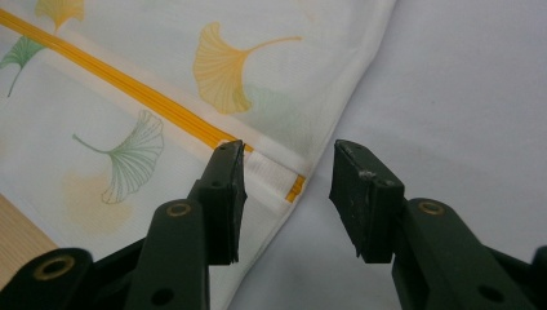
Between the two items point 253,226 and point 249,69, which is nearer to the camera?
point 253,226

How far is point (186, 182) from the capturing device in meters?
0.151

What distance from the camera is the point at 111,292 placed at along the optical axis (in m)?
0.057

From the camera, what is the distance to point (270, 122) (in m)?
0.151

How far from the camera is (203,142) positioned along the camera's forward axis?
15.6cm

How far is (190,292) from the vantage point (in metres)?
0.046

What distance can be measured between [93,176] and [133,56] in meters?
0.082

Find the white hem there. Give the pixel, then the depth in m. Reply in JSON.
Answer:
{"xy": [284, 194], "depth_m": 0.138}

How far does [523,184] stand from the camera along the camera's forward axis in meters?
0.116

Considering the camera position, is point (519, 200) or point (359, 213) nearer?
point (359, 213)

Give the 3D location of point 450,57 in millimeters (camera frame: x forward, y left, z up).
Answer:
(138, -88, 48)

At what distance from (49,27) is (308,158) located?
225 millimetres

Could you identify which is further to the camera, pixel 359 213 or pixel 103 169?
pixel 103 169

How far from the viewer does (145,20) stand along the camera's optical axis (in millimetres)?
194

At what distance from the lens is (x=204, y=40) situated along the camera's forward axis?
17.6 centimetres

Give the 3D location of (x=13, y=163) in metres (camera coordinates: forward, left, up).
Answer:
(0.188, 0.175, -0.006)

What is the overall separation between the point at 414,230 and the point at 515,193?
8.7cm

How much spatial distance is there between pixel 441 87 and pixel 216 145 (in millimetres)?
118
